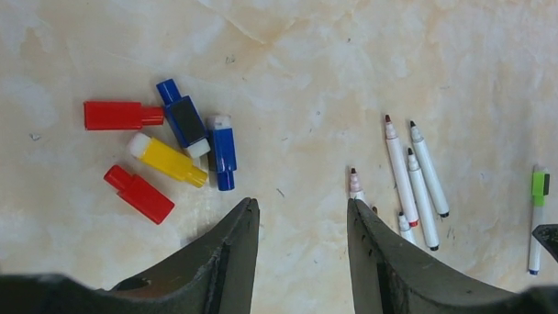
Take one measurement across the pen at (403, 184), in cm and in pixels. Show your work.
Physical size ≈ 8.7 cm
Endpoints: (387, 114), (413, 226)
Apparent size = √((413 - 387)² + (226 - 114)²) = 115 px
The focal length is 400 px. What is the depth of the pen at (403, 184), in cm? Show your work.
Distance = focal length × physical size / apparent size = 400 × 8.7 / 115 = 30.3 cm
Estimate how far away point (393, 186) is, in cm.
29.5
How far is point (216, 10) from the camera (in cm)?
21.3
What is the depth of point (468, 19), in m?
0.334
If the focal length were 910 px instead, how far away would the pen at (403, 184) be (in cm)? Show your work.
Distance = focal length × physical size / apparent size = 910 × 8.7 / 115 = 68.8 cm
